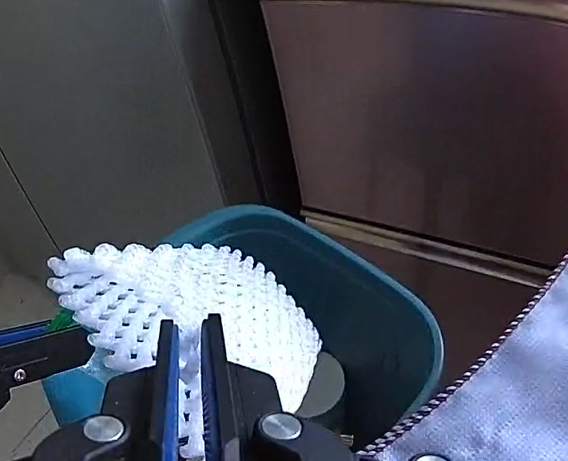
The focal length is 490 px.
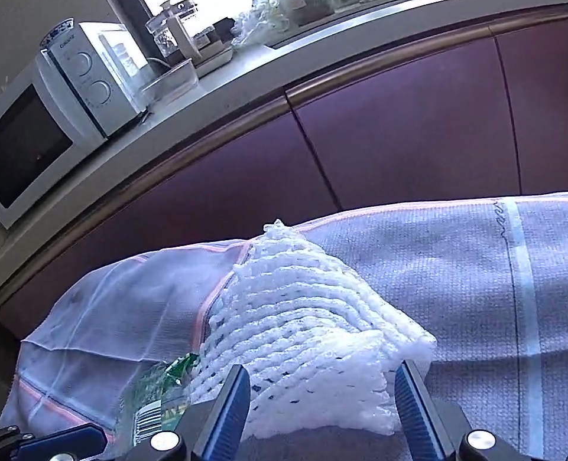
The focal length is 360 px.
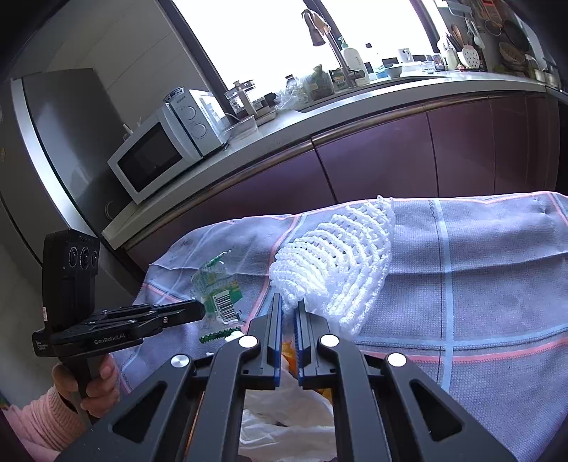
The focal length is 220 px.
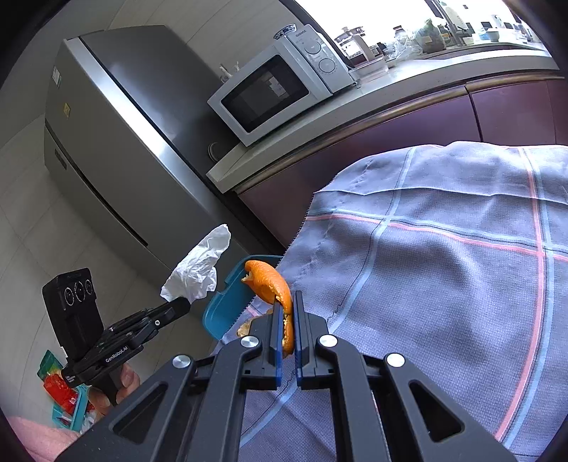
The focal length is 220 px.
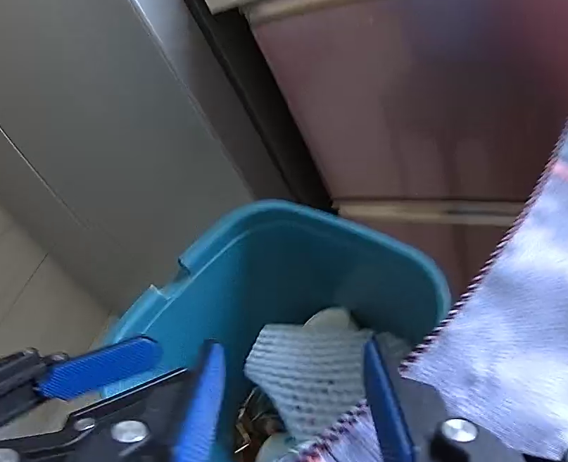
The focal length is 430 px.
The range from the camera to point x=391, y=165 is 56.3 cm.
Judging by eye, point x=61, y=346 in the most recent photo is 130.2 cm from the camera.
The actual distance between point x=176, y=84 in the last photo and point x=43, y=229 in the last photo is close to 82.9 cm.
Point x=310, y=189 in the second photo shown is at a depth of 54.6 cm.
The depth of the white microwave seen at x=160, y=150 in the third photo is 62.6 cm.
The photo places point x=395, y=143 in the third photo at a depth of 47.3 cm.
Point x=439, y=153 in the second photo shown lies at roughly 53.4 cm from the camera.
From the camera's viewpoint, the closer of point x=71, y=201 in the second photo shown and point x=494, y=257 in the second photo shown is point x=494, y=257 in the second photo shown.
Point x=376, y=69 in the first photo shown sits 47.9 cm from the camera.
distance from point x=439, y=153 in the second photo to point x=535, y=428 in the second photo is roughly 51.0 cm
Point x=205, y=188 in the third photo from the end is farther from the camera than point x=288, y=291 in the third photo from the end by 42.6 cm.
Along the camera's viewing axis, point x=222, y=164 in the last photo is 55.2 cm out.
